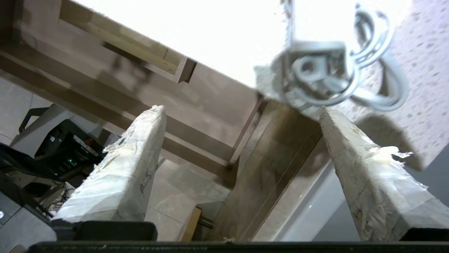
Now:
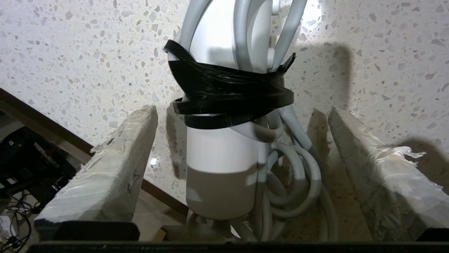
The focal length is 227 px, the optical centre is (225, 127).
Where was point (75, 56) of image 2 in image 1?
out of view
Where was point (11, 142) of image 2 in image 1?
[52, 138]
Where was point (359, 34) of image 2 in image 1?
out of view
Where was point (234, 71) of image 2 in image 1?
out of view
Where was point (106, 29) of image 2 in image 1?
out of view
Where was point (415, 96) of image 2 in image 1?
out of view
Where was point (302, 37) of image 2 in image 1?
out of view
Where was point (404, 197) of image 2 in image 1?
on the gripper
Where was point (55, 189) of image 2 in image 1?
hidden
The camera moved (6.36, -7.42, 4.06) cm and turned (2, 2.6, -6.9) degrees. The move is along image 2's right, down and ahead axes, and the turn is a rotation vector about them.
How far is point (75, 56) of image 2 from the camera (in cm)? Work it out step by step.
Same point in image 1: out of view, so can't triangulate
Estimated depth ≈ 15.2 cm
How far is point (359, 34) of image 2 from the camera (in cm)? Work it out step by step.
Same point in image 1: out of view, so can't triangulate
Estimated depth ≈ 12.7 cm
